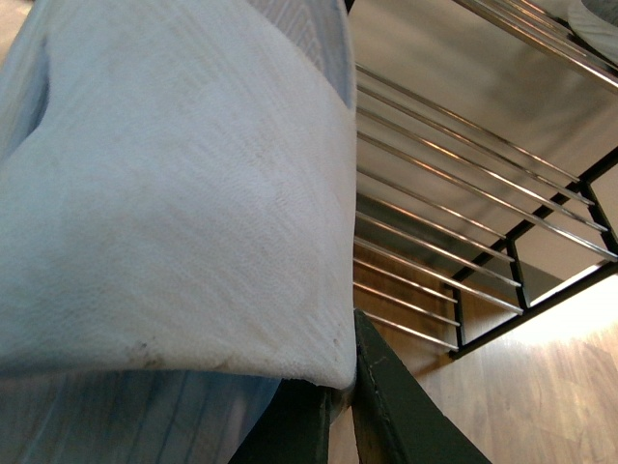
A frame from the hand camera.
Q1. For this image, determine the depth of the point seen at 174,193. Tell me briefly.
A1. Roughly 61 millimetres from the viewpoint.

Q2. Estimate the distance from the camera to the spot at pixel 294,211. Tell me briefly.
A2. I'd estimate 70 millimetres.

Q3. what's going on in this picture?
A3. a big pale fabric item fills the left side close to the camera, with dark gripper fingers below it and a rack of shiny metal bars on the right.

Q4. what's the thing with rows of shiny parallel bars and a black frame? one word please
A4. rack

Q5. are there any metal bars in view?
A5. yes, there are

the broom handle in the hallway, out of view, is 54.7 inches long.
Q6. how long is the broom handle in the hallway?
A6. the broom handle is 54.7 inches long.

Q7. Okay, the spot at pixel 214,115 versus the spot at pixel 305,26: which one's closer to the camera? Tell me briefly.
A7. The closer one is the spot at pixel 214,115.

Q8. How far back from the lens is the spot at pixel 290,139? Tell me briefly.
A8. The depth is 75 millimetres.

